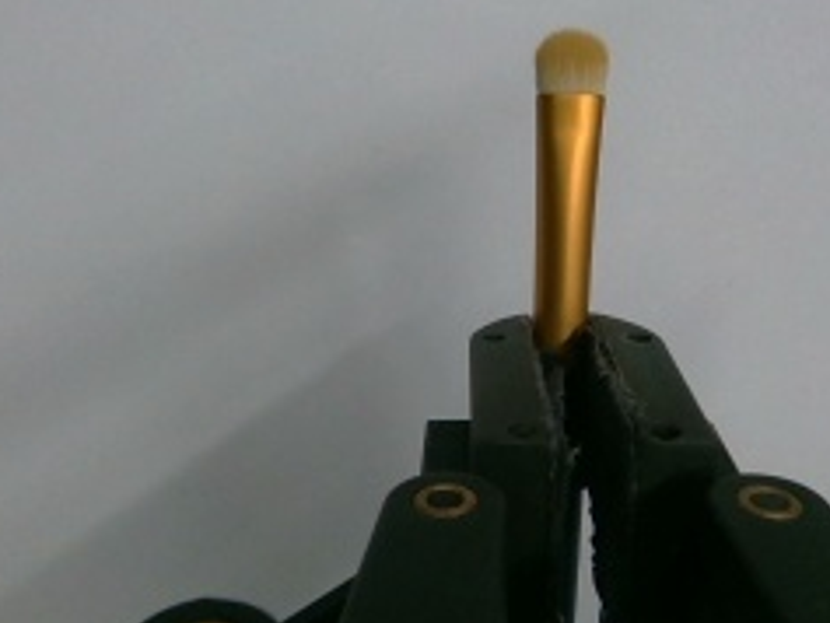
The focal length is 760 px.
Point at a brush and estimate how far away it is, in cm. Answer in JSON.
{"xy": [572, 54], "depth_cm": 9.0}
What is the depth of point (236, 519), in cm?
14.7
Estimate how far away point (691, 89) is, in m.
0.19
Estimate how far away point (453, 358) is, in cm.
16.4
